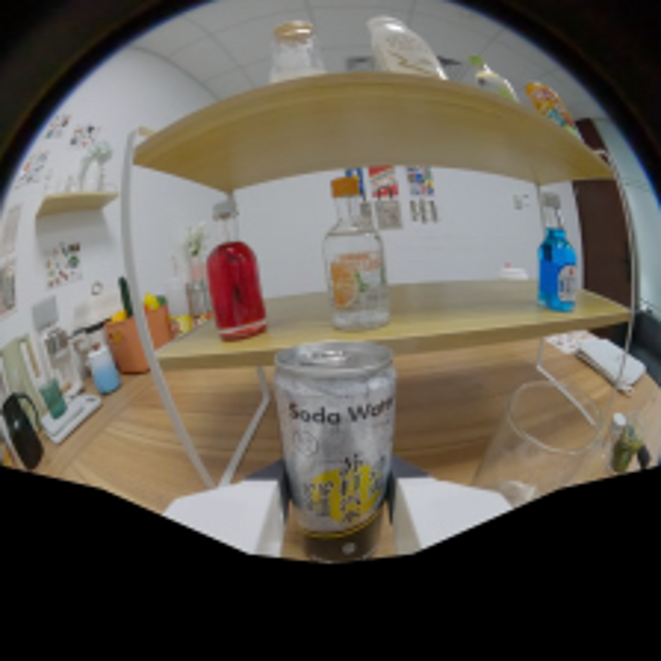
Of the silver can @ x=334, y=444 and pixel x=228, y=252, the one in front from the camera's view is the silver can @ x=334, y=444.
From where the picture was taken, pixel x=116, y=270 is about 73.7 cm away.
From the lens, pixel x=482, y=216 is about 169.3 cm away.
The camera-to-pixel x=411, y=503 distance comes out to 7.1 cm.
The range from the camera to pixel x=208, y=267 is 16.1 cm.
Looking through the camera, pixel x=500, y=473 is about 8.5 cm away.
